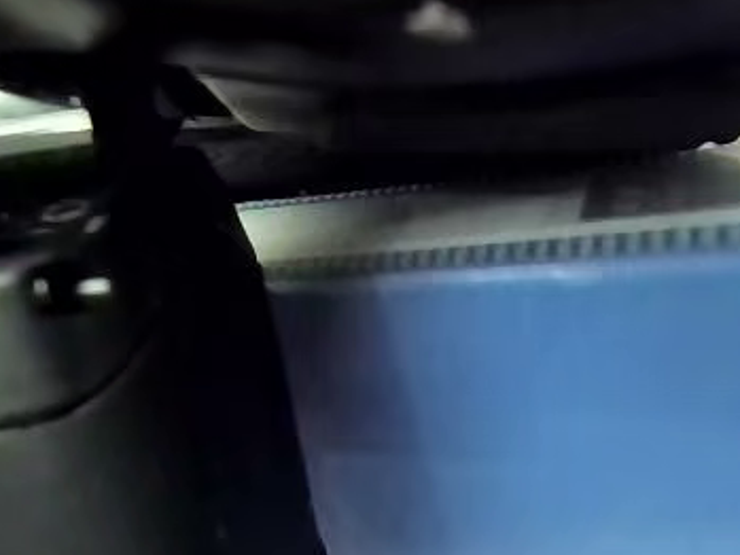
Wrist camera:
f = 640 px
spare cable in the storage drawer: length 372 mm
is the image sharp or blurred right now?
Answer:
It's blurred.
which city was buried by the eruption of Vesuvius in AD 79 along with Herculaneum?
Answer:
Pompeii
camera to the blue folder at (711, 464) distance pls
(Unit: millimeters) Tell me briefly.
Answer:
Somewhere near 79 mm.
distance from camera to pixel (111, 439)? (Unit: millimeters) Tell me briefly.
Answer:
48 mm from the camera.
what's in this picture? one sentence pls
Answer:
A blurry close-up of a smooth blue surface with a ridged strip along its top edge, with dark gripper-like parts on the left and across the top.
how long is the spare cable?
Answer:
372 mm
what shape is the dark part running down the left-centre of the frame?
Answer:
It's a long, tapered shape that widens toward the bottom.
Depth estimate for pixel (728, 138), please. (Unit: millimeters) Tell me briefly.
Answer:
Maybe 75 mm.
